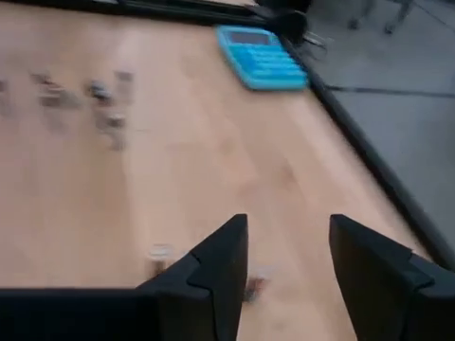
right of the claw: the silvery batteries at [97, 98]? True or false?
false

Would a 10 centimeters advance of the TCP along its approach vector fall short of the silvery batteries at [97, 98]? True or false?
true

